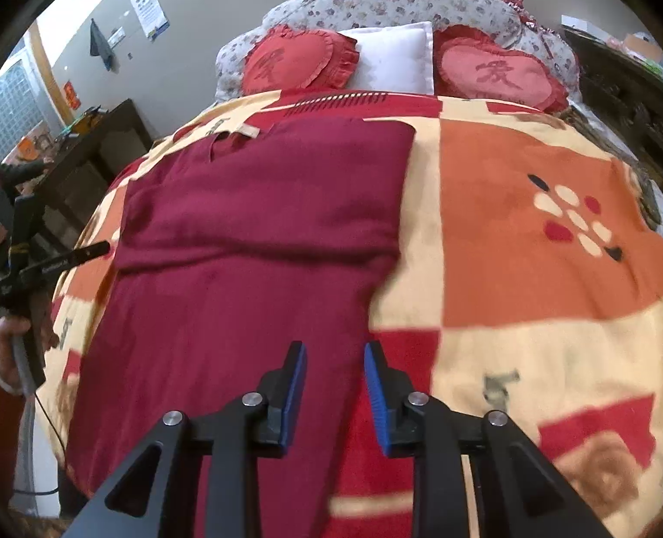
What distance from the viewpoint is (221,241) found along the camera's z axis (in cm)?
25.8

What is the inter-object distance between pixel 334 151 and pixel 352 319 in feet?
0.49

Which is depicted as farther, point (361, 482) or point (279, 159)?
point (279, 159)

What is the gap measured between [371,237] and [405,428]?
15.5cm

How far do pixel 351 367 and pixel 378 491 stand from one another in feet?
0.30

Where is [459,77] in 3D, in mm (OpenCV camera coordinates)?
(350, -540, 534)

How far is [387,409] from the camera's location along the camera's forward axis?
67 mm

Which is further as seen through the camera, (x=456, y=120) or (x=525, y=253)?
(x=456, y=120)

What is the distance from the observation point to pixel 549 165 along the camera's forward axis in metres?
0.23

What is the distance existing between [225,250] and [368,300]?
0.16m

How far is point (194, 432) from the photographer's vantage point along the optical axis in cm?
5.9

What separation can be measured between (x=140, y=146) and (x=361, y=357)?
2119 mm

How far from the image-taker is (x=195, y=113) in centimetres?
126.7

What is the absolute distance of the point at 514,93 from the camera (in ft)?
1.48

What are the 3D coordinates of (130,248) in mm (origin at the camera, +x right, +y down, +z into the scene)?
(-287, -32, 300)

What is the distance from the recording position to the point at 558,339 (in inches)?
5.73

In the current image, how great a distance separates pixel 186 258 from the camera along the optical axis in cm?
27.4

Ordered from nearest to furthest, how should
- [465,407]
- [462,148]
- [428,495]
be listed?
[428,495] < [465,407] < [462,148]

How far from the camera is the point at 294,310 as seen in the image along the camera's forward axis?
8.03 inches

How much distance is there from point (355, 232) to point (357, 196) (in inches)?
1.23

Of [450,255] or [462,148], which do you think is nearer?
[450,255]

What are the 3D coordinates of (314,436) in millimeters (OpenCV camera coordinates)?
(-12, 109, 149)

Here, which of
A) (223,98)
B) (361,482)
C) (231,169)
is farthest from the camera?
(223,98)
